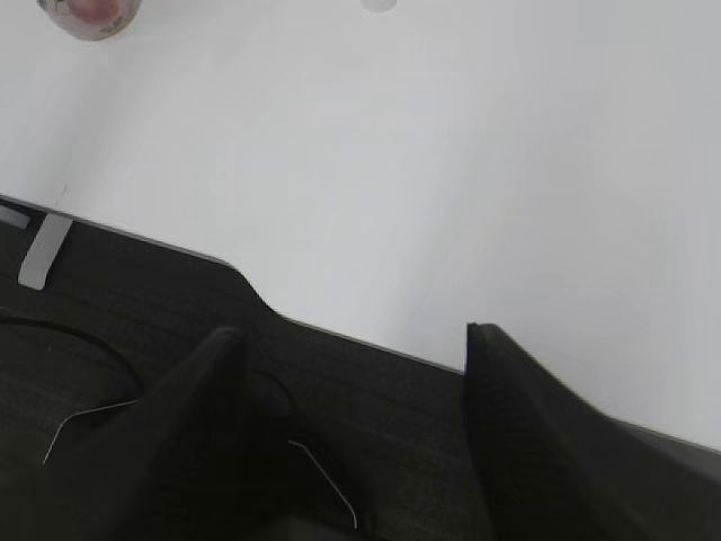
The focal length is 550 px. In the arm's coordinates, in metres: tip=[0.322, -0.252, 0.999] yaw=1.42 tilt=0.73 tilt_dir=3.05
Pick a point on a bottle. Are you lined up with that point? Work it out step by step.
Bottle: at (86, 19)
Going straight down, the gripper lands at: (376, 415)
Error right in the image ≈ -0.200 m
Error up in the image ≈ 0.270 m
Image right, in the arm's axes = (cos(yaw), sin(yaw)) = (cos(1.42), sin(1.42)) = (0.150, 0.989)
Image up, in the arm's axes = (-sin(yaw), cos(yaw)) = (-0.989, 0.150)
Move = error right * image right + error up * image up = -0.200 * (0.150, 0.989) + 0.270 * (-0.989, 0.150) = (-0.297, -0.157) m
Target = tip + move = (0.322, -0.252) + (-0.297, -0.157) = (0.025, -0.409) m
Length of the move = sqrt((-0.297)^2 + (-0.157)^2) = 0.336 m
Lined up (within 0.02 m)? 0.336 >= 0.02, so no
